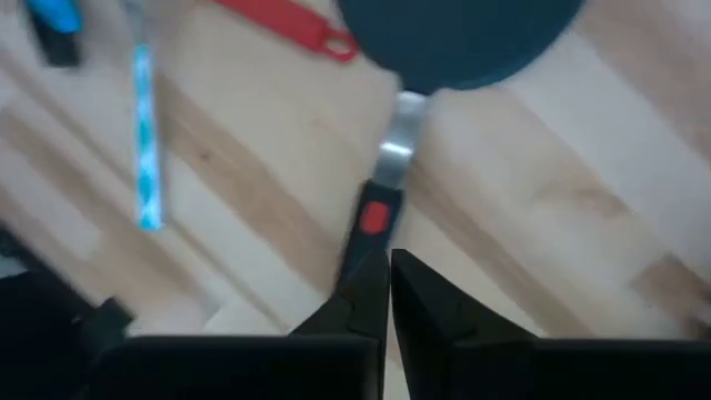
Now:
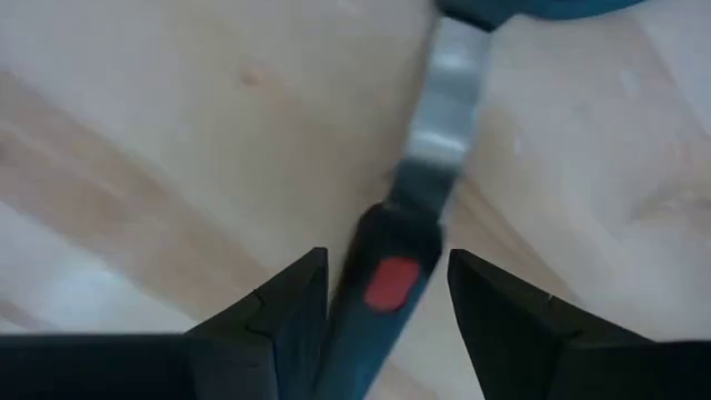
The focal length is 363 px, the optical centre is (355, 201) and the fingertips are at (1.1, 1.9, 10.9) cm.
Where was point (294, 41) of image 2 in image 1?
[335, 106]
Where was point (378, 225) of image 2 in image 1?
[368, 187]
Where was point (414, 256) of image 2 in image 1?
[385, 202]
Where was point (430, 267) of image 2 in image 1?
[396, 209]
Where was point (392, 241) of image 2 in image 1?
[375, 194]
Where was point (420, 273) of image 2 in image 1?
[389, 213]
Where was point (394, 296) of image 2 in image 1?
[377, 223]
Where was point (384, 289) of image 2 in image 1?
[371, 222]
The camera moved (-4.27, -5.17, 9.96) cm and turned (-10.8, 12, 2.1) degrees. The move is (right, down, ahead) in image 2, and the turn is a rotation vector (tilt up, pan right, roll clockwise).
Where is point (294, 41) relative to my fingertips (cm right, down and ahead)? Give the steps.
Same point in image 1: (335, 106)
Lens distortion: small
Without the rotation = (335, 106) rotated by (10.8, -12, -2.1) degrees = (247, 25)
Shift in x = 247 − 294 = -47 px
Pixels from centre = 247 − 355 = -108 px
Depth = (focal length × move right − pixels from centre × move ahead) / shift = (363 × (-4.27) − (-108) × 9.96) / (-47) = (-1550.01 − (-1075.68)) / (-47) = -474.33 / (-47) = 10.1 cm
Right of the camera = (x − centre x) × depth / focal length = (294 − 355) × 10.1 / 363 = -1.7 cm
Down from the camera = (y − centre y) × depth / focal length = (41 − 201) × 10.1 / 363 = -4.5 cm
From the fingertips = (right, down, depth) − fingertips = (-1.7, -4.5, 10.1) − (1.1, 1.9, 10.9) = (-2.8, -6.4, -0.8) cm
Between the fingers? no
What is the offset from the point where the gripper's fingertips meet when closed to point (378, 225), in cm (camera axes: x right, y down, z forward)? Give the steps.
Same point in image 1: (368, 187)
Lens distortion: small
Without the rotation = (368, 187) rotated by (10.8, -12, -2.1) degrees = (289, 117)
Shift in y = 117 − 225 = -108 px
Pixels from centre = 117 − 201 = -84 px
Depth = (focal length × move down − pixels from centre × move ahead) / shift = (363 × (-5.17) − (-84) × 9.96) / (-108) = (-1876.71 − (-836.64)) / (-108) = -1040.07 / (-108) = 9.6 cm
Right of the camera = (x − centre x) × depth / focal length = (378 − 355) × 9.6 / 363 = 0.6 cm
Down from the camera = (y − centre y) × depth / focal length = (225 − 201) × 9.6 / 363 = 0.6 cm
From the fingertips = (right, down, depth) − fingertips = (0.6, 0.6, 9.6) − (1.1, 1.9, 10.9) = (-0.5, -1.3, -1.3) cm
Between the fingers? maybe
